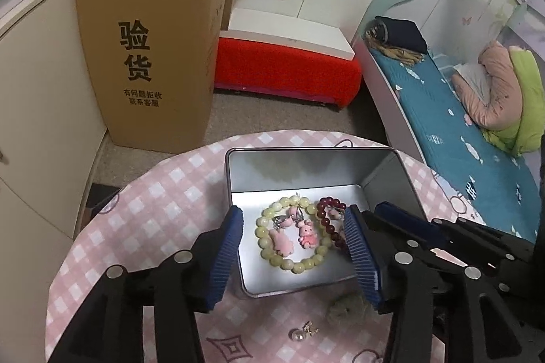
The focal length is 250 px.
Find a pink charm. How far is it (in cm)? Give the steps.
Pixel: (284, 247)
Opposite edges: (278, 230), (287, 256)
Span in pixels = √((287 - 278)² + (256 - 230)²) = 28 px
True span ≈ 2.2 cm
Distance from the camera = focal length × true span / span in pixels = 250 × 2.2 / 28 = 19.6 cm
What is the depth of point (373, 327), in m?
0.16
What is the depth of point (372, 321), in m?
0.17
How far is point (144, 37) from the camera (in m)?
0.55
